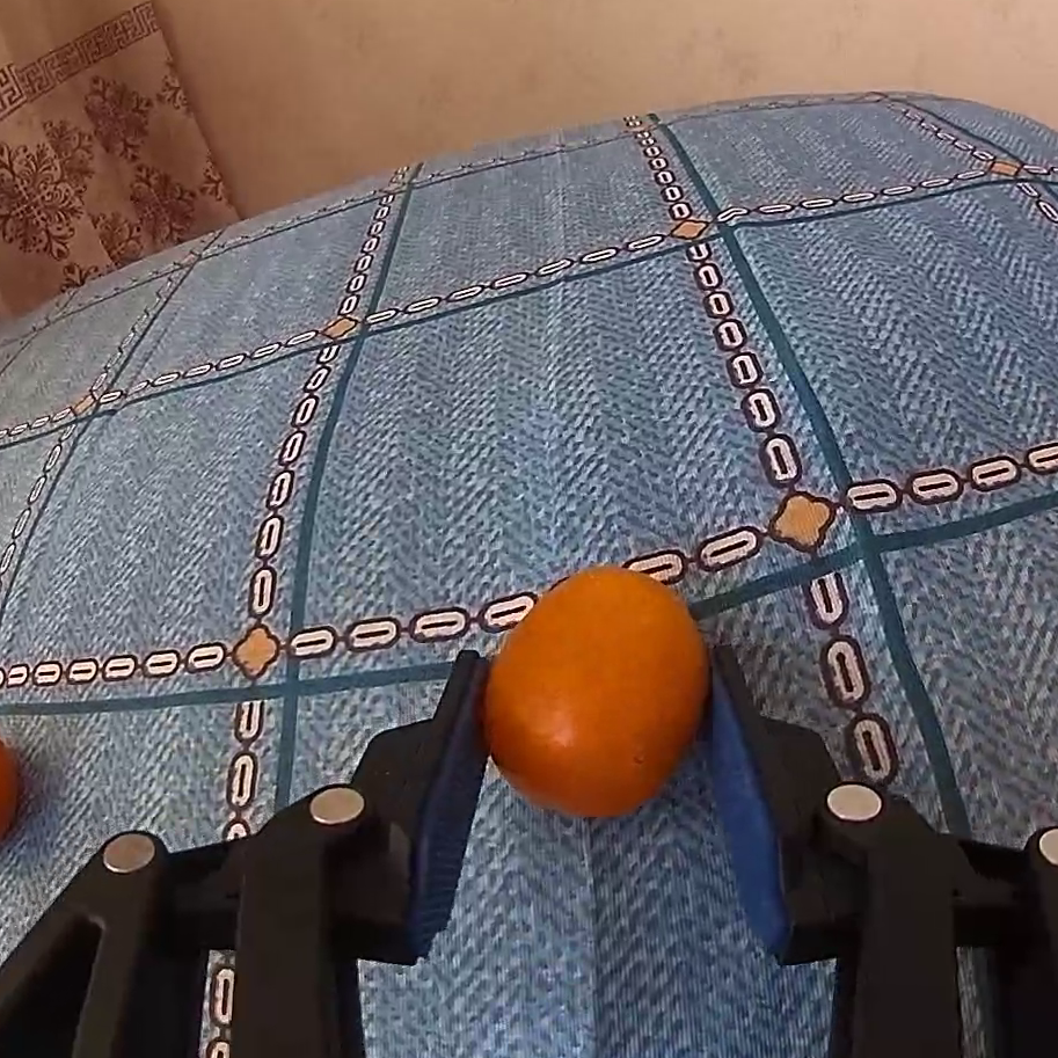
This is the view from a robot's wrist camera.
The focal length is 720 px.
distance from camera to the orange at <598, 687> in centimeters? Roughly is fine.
10 centimeters
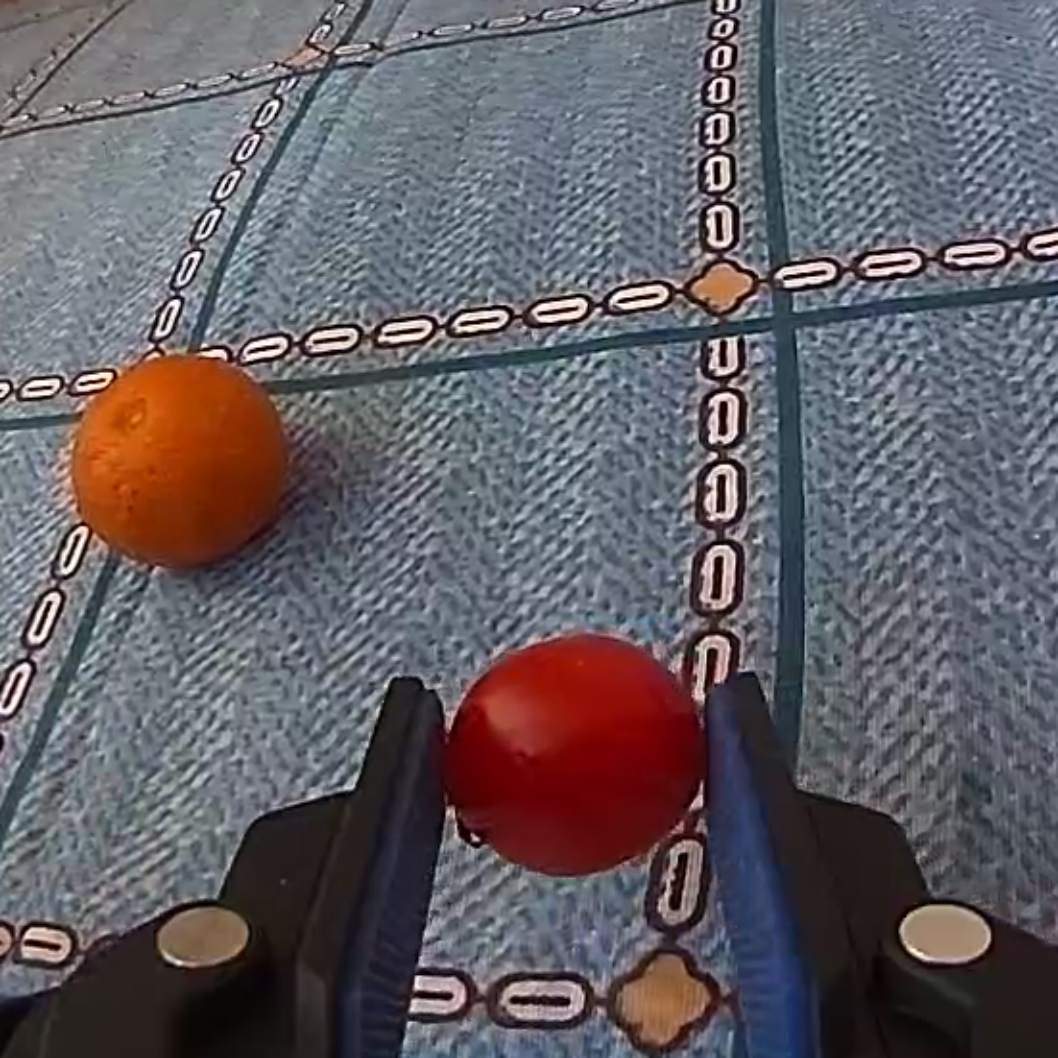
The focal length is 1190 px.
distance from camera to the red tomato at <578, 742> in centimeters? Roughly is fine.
11 centimeters
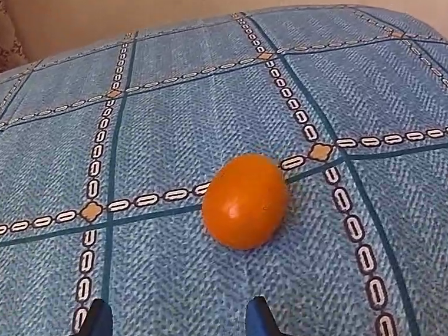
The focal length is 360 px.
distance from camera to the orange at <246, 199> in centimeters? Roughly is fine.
14 centimeters
